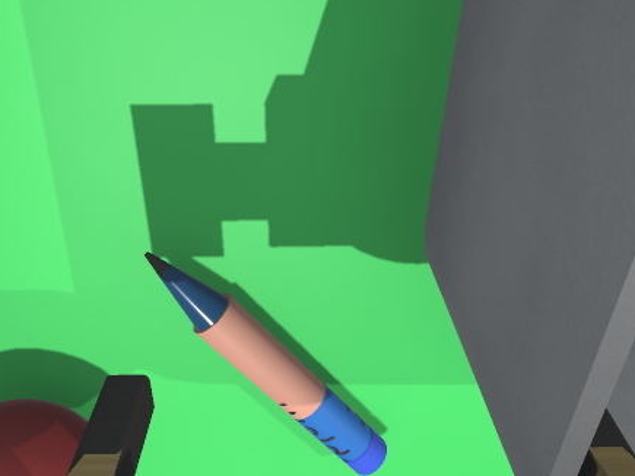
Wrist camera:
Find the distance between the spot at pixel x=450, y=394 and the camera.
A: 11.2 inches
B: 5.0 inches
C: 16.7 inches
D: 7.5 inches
D
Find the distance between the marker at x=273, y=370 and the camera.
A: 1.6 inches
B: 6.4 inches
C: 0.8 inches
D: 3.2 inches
B
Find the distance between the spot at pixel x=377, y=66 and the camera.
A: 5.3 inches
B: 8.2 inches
A
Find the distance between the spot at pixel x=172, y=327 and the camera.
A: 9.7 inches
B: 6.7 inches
B
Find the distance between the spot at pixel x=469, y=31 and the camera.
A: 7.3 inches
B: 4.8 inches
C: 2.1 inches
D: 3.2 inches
B
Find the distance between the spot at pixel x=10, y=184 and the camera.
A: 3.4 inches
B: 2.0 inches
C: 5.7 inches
C
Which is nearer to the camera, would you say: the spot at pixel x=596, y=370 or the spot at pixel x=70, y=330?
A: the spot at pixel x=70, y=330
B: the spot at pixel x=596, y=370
B
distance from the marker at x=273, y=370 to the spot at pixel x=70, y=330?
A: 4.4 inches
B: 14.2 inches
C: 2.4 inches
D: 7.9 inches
C
